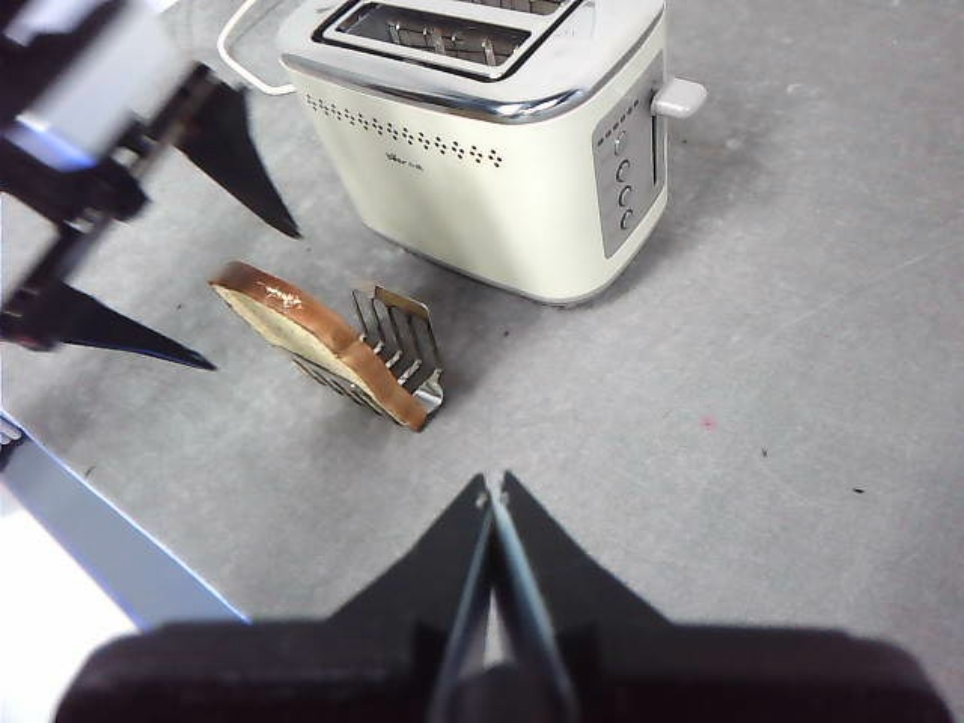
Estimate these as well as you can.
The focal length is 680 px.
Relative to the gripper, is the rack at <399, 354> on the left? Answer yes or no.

yes

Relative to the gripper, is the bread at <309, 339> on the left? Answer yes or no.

yes

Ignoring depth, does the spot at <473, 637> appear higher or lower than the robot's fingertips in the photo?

lower

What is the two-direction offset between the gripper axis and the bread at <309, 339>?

left: 3.8 in, down: 1.8 in

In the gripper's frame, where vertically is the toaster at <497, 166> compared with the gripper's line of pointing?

up: 1.3 in

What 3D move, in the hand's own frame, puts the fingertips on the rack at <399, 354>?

left: 2.8 in, down: 4.3 in, forward: 14.6 in

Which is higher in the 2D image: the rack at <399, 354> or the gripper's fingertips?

the rack at <399, 354>

